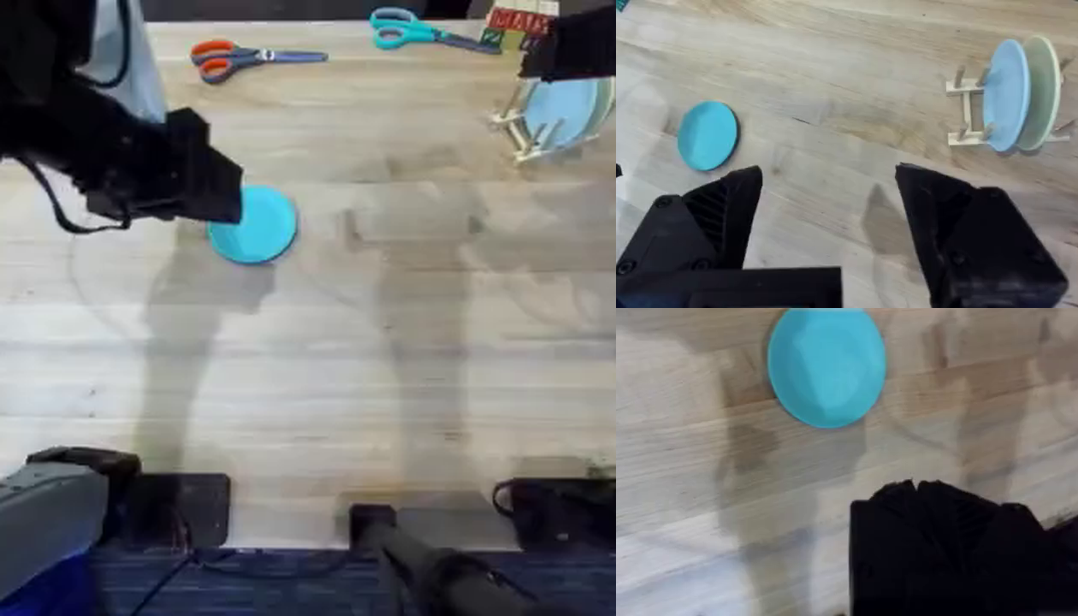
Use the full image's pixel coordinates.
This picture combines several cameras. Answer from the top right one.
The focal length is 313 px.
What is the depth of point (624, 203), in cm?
54.8
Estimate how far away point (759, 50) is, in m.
0.516
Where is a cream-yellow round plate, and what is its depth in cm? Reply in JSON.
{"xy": [1042, 90], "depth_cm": 29.1}
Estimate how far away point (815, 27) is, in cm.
49.0
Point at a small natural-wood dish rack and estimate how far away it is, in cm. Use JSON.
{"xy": [967, 111], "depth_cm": 39.0}
